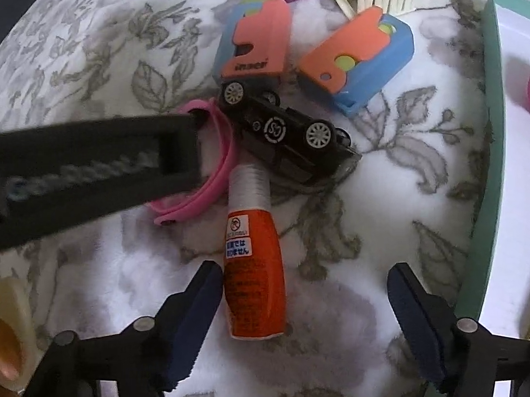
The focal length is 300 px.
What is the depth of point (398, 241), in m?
0.126
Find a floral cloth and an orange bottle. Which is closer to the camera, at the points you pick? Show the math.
Floral cloth: at (115, 41), depth ≈ 20.2 cm
Orange bottle: at (253, 271), depth ≈ 11.0 cm
Depths: 11.0 < 20.2
Closer: orange bottle
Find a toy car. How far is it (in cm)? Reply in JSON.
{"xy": [288, 134], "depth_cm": 11.5}
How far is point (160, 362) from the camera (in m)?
0.060
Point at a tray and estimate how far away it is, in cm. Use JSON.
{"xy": [522, 217], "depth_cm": 11.8}
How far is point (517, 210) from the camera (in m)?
0.119
